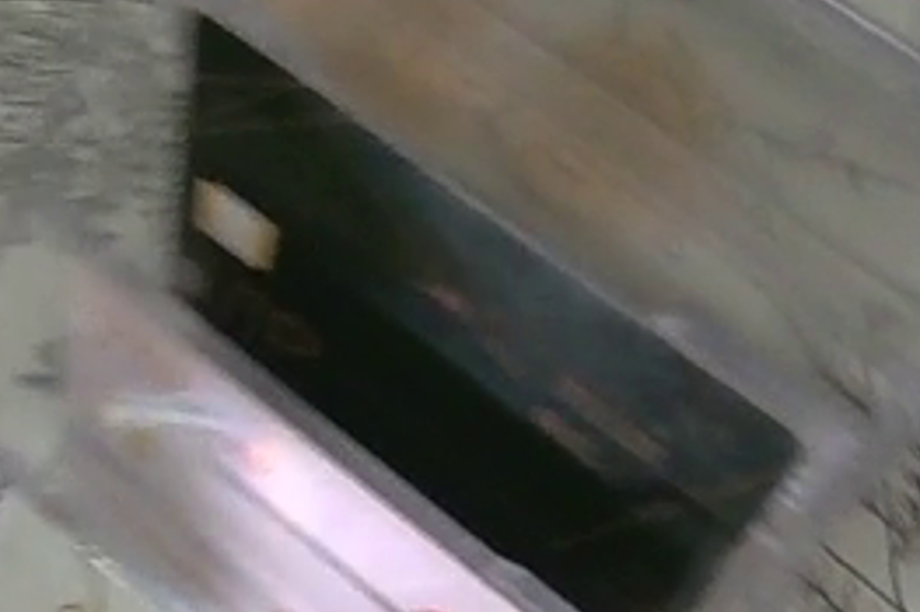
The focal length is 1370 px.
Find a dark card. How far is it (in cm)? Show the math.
Position in the image: (473, 365)
Edge pixels: (191, 168), (725, 551)
Size in pixels = √((725 − 191)² + (551 − 168)²) = 657 px
True size ≈ 8.0 cm
Distance = focal length × true size ÷ size in pixels = 1370 × 8.0 ÷ 657 = 16.7 cm
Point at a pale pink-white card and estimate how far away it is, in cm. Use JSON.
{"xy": [344, 610], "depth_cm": 18.6}
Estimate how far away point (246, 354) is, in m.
0.182
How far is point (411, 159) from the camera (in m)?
0.150
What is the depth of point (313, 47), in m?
0.211
